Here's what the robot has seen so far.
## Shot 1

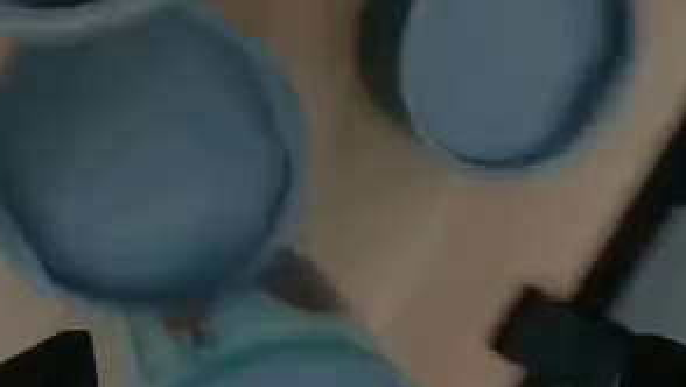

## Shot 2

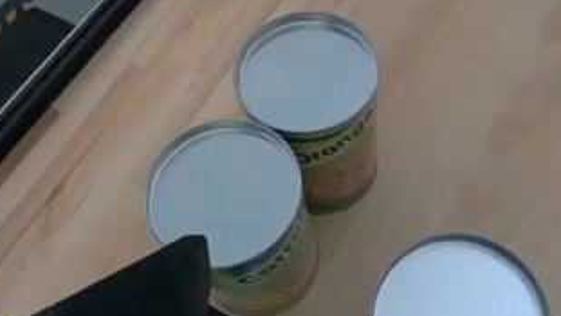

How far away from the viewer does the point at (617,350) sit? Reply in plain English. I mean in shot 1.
The camera is 10.9 in from the point at (617,350).

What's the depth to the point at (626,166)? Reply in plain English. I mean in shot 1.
Around 10.2 in.

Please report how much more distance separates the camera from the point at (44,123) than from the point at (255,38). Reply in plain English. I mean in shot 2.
Approximately 11.5 in.

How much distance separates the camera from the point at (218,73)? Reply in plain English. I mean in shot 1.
The point at (218,73) sits about 5.9 in away.

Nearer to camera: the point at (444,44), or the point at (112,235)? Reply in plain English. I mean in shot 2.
The point at (444,44) is nearer the lens.

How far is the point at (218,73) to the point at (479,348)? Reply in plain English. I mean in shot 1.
Close to 6.1 in.

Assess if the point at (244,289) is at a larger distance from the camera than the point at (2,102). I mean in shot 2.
No.

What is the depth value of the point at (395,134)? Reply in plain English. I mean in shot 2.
The point at (395,134) sits about 14.0 in away.

